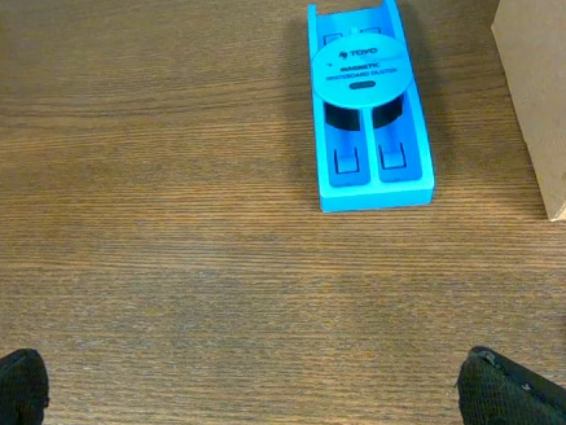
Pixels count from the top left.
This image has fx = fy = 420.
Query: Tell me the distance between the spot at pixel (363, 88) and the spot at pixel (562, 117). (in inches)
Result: Best guess: 3.4 inches.
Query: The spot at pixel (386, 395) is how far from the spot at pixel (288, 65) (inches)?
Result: I'd say 7.9 inches.
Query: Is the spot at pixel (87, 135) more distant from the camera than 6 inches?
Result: yes
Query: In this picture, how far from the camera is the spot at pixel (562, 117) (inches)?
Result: Roughly 7.2 inches.
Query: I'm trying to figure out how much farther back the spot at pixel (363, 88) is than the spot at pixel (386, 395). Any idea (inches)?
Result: Roughly 1.8 inches.
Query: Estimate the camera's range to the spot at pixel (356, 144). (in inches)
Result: 8.6 inches.
